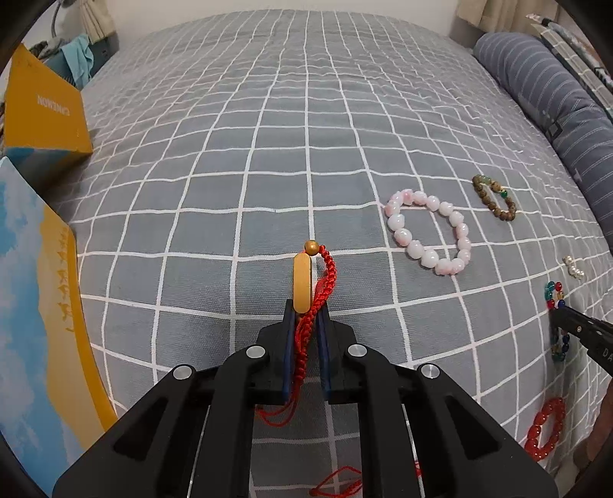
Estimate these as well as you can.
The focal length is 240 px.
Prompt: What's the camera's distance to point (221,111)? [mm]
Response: About 231 millimeters from the camera.

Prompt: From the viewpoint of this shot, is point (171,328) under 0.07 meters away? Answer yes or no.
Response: No

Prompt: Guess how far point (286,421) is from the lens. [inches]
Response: It's roughly 3.9 inches from the lens.

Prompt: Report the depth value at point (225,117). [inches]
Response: Estimated at 8.8 inches.

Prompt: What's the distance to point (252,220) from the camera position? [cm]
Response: That's 15.6 centimeters.

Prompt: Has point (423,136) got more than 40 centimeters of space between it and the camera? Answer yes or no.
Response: No

